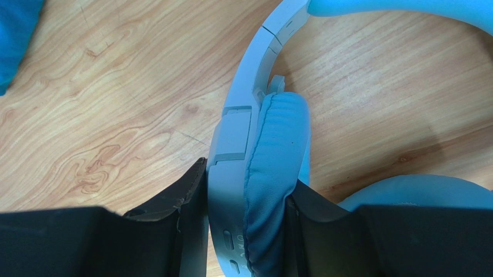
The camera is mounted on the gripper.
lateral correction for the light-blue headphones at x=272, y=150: Right 13 millimeters
